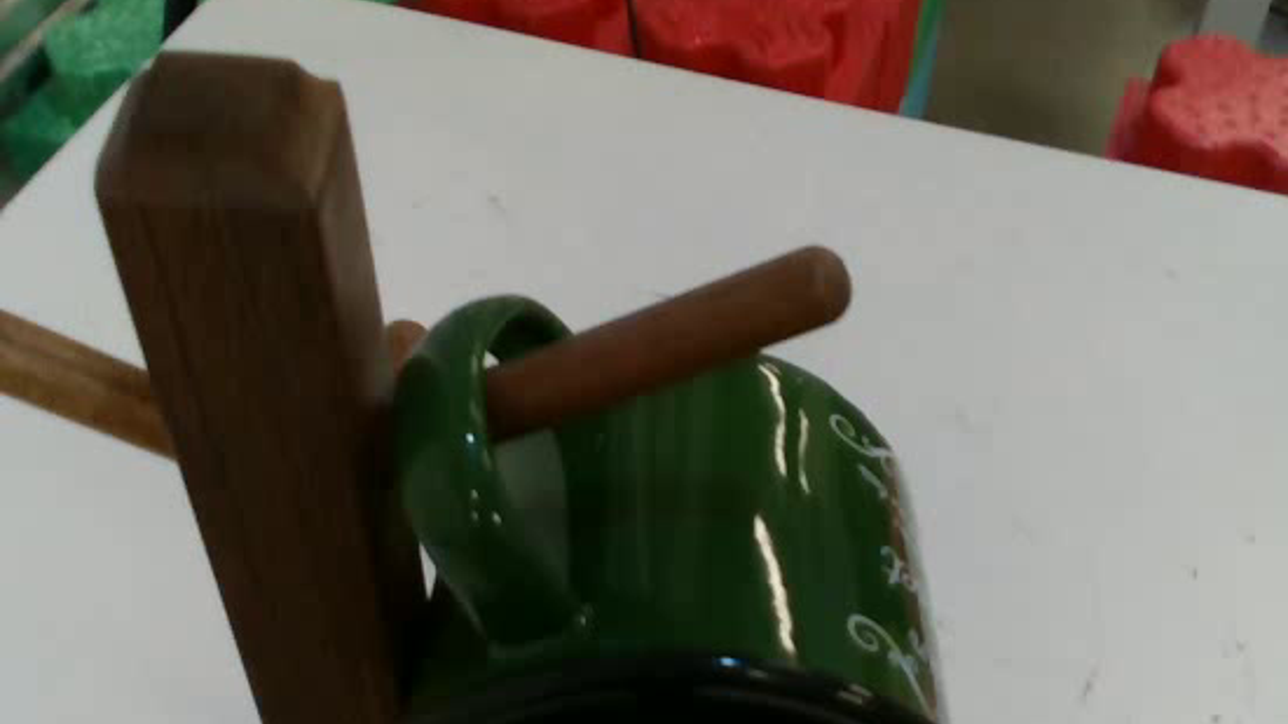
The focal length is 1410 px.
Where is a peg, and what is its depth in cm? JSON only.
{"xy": [666, 343], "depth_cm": 16.0}
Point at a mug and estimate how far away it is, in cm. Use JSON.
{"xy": [706, 572], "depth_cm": 17.8}
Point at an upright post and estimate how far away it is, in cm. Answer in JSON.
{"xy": [261, 383], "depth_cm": 15.6}
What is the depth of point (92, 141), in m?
0.658
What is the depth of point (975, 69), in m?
1.627
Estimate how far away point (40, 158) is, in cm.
78.5
